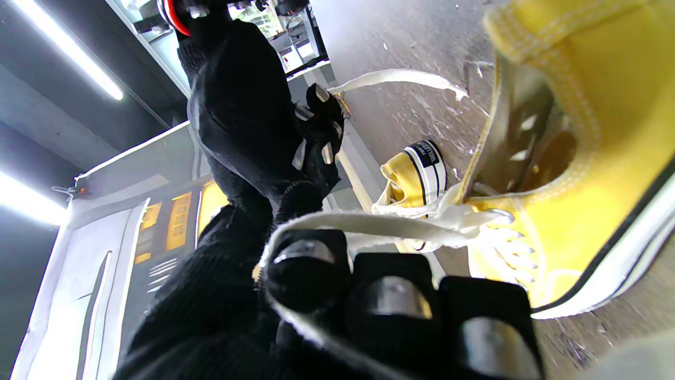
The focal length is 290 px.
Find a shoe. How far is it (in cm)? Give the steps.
Position in the image: (413, 172)
Edges: (383, 175), (446, 182)
Apparent size = √((446 - 383)² + (182 - 175)²) = 63 px
Real size ≈ 7.3 cm
Depth = focal length · real size / apparent size = 290 · 7.3 / 63 = 33.6 cm
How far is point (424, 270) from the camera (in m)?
0.068
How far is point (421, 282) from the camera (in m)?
0.065
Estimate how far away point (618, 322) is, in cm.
16.5
